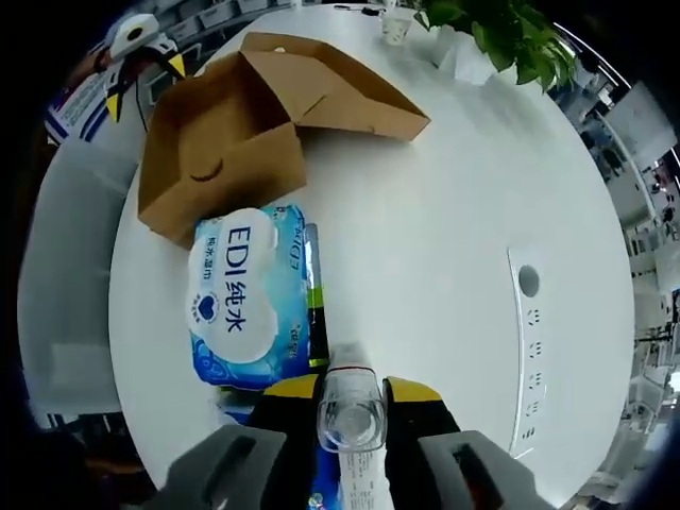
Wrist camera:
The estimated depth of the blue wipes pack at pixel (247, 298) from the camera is 0.133 m.
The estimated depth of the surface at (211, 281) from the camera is 0.134 m.
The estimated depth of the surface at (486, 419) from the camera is 0.182 m.
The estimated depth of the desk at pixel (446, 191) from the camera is 0.233 m.
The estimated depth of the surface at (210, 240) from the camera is 0.142 m.
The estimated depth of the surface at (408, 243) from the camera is 0.217 m.
